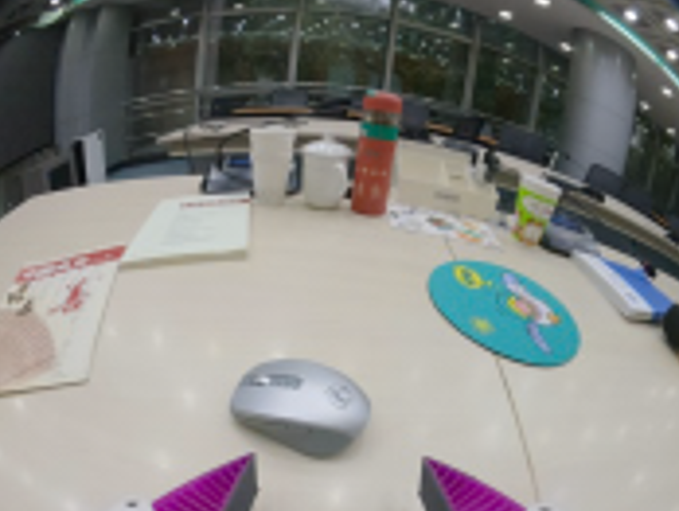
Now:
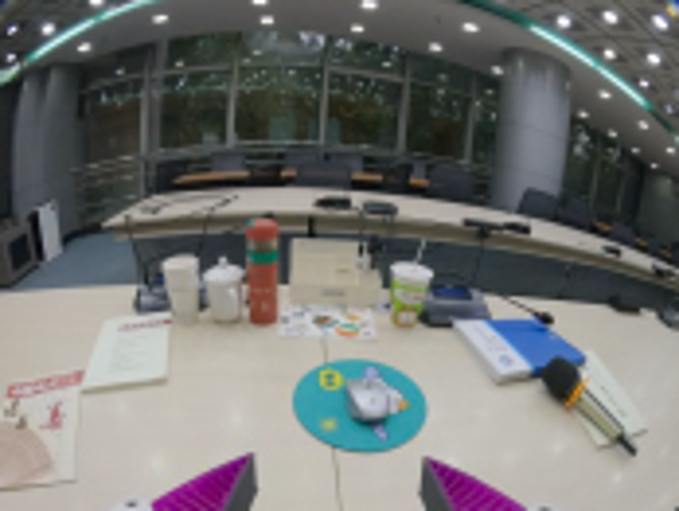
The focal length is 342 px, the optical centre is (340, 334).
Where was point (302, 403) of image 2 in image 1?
[441, 297]
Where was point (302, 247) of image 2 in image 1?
[408, 149]
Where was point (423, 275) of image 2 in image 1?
[553, 189]
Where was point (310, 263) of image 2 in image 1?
[418, 164]
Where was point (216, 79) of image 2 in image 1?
[277, 24]
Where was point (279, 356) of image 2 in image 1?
[396, 246]
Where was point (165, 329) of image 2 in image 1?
[243, 207]
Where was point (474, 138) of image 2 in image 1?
[538, 110]
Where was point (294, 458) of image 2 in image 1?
[447, 361]
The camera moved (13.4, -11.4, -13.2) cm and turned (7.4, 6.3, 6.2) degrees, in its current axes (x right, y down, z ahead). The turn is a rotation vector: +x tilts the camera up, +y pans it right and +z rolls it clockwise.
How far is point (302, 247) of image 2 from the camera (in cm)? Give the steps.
Match in image 1: (408, 149)
Lens distortion: too large to triangulate
Depth ≈ 87.0 cm
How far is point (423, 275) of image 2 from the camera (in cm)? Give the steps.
Match in image 1: (553, 189)
Lens distortion: too large to triangulate
Depth ≈ 70.5 cm
